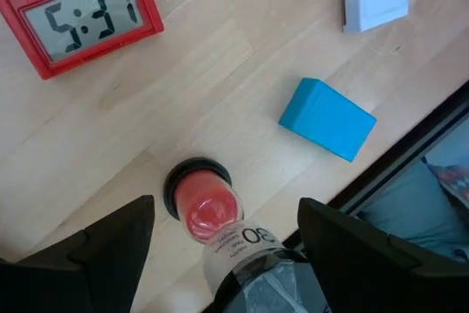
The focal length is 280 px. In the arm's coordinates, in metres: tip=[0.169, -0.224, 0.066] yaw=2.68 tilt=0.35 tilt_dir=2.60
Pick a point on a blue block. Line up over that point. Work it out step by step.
Blue block: pixel (322, 116)
Going straight down, the gripper lands at: (174, 148)
Offset right in the image ≈ 0.094 m
Offset up in the image ≈ 0.017 m
Image right, in the arm's axes = (cos(yaw), sin(yaw)) = (cos(2.68), sin(2.68)) = (-0.895, 0.445)
Image up, in the arm's axes = (-sin(yaw), cos(yaw)) = (-0.445, -0.895)
Move = offset right · image right + offset up · image up = 0.094 · (-0.895, 0.445) + 0.017 · (-0.445, -0.895) = (-0.092, 0.027) m
Target = tip + move = (0.169, -0.224) + (-0.092, 0.027) = (0.077, -0.197) m
Length of the move = √((-0.092)² + 0.027²) = 0.096 m
Lined up to begin with (within 0.02 m)? 0.096 ≥ 0.02, so no
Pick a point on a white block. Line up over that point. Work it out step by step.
White block: pixel (368, 13)
Going straight down, the gripper lands at: (174, 148)
Offset right in the image ≈ 0.116 m
Offset up in the image ≈ 0.078 m
Image right, in the arm's axes = (cos(yaw), sin(yaw)) = (cos(2.68), sin(2.68)) = (-0.895, 0.445)
Image up, in the arm's axes = (-sin(yaw), cos(yaw)) = (-0.445, -0.895)
Move = offset right · image right + offset up · image up = 0.116 · (-0.895, 0.445) + 0.078 · (-0.445, -0.895) = (-0.139, -0.018) m
Target = tip + move = (0.169, -0.224) + (-0.139, -0.018) = (0.030, -0.242) m
Length of the move = √((-0.139)² + (-0.018)²) = 0.140 m
Lined up to begin with (within 0.02 m)? 0.140 ≥ 0.02, so no
